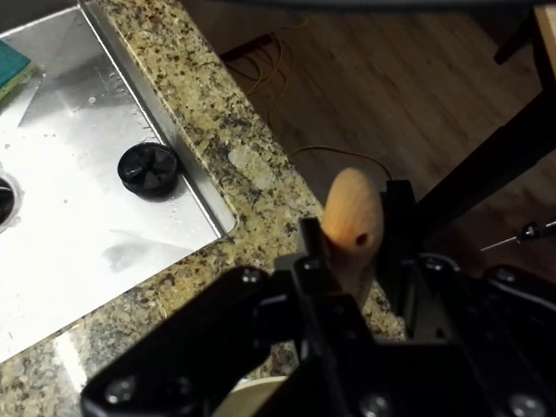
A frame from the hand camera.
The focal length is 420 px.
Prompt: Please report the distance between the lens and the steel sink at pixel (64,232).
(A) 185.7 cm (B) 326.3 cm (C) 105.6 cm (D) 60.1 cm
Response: D

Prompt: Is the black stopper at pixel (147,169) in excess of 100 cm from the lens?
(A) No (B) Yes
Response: A

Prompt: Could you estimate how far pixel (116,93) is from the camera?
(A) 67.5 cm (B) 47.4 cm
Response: A

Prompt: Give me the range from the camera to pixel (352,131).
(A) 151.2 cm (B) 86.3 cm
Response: A

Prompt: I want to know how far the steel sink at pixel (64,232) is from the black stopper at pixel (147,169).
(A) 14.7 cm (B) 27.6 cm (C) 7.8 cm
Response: A

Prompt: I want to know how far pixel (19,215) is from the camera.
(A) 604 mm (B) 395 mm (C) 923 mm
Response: A

